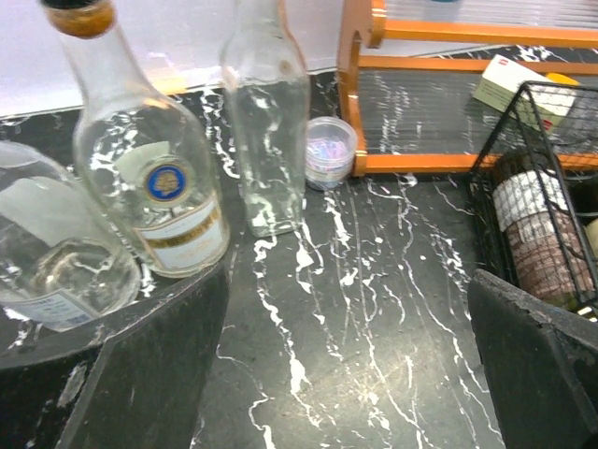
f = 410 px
Question: If the dark bottle at x=555, y=280 were nudged slightly to the right from the camera's view, would the dark bottle at x=555, y=280 and the white-necked bottle at x=49, y=264 end up closer together or further apart? Return JSON.
Answer: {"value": "further apart"}

Question: Would it be a mistake to describe the dark bottle at x=555, y=280 as being to the right of the white-necked bottle at x=49, y=264 in this photo? Return JSON.
Answer: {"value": "no"}

